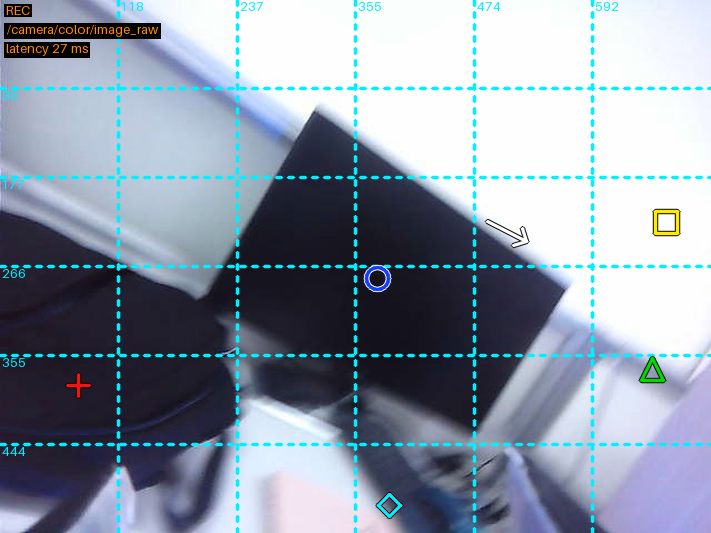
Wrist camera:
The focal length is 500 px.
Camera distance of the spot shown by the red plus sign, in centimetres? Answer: The spot shown by the red plus sign sits about 39.8 centimetres away.
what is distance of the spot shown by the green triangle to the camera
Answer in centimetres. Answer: 100.2 centimetres from the camera.
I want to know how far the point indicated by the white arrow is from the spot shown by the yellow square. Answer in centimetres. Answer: Just about 31.4 centimetres.
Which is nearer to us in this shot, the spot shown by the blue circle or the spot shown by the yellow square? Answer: The spot shown by the blue circle, it seems.
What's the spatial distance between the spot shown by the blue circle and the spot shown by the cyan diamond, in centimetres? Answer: Just about 31.5 centimetres.
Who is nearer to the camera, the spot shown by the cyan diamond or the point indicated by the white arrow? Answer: Going with the spot shown by the cyan diamond.
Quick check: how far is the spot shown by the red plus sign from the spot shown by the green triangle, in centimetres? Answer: I get 100.3 centimetres.
